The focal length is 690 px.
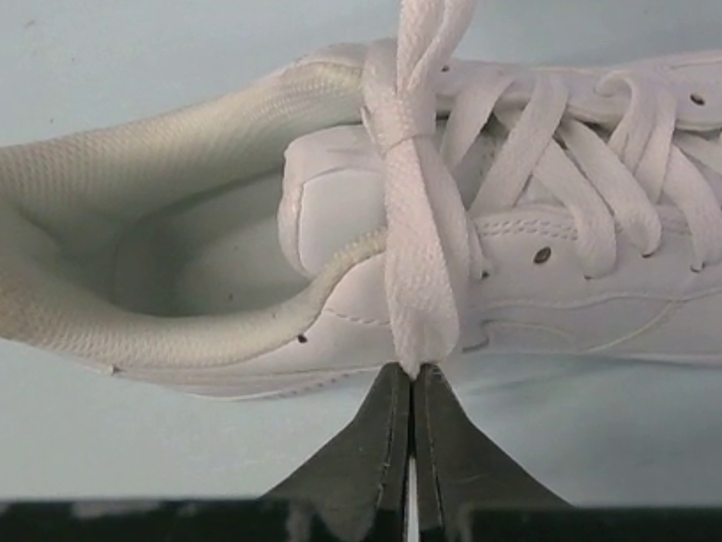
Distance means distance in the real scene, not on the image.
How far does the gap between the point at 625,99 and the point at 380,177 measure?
6.0 cm

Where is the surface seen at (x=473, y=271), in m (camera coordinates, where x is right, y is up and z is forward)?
(0.022, 0.000, 0.134)

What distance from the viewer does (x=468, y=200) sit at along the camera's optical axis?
0.143 meters

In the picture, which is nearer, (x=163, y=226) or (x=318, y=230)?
(x=318, y=230)

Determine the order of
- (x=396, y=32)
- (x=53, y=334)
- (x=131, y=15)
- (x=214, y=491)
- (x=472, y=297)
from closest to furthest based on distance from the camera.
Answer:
(x=472, y=297) < (x=53, y=334) < (x=214, y=491) < (x=396, y=32) < (x=131, y=15)

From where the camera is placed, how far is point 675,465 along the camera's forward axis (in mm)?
207

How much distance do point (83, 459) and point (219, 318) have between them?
13.2 centimetres

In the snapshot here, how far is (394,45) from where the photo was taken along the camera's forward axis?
0.142 meters

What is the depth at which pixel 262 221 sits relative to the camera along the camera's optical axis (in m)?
0.229

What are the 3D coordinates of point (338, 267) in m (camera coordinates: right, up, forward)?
(-0.004, 0.001, 0.133)

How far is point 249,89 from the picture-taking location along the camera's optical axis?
168 mm

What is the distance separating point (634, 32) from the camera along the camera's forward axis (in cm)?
24.3

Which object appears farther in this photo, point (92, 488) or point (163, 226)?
point (92, 488)

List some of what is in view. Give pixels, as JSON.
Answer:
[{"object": "lace", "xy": [419, 226]}]

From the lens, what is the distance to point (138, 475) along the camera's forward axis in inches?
10.02

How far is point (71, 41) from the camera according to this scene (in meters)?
0.311

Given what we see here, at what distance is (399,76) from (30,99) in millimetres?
234

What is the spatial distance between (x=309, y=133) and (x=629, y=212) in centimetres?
7.0
